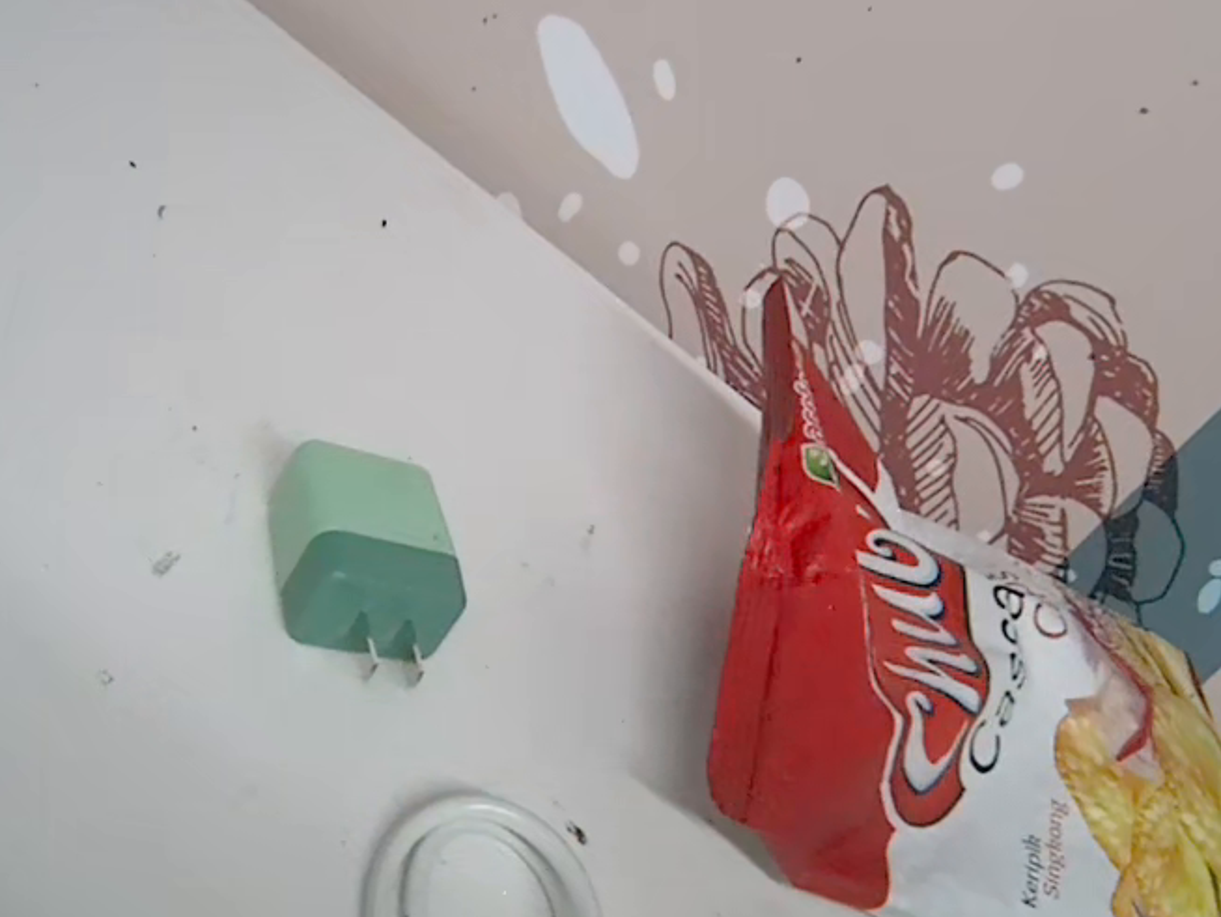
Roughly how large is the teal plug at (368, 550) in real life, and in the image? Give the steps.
Actual size ≈ 4.9 cm
Edge pixels: (345, 650), (390, 457)
Size in pixels = √((390 - 345)² + (650 - 457)²) = 198 px
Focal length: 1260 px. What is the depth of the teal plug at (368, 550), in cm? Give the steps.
Distance from the camera = focal length × actual size / size in pixels = 1260 × 4.9 / 198 = 31.2 cm
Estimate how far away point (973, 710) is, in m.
0.367
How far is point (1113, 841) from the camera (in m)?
0.386
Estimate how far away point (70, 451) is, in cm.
31.2
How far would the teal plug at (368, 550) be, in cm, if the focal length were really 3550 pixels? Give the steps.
Distance from the camera = focal length × actual size / size in pixels = 3550 × 4.9 / 198 = 87.9 cm
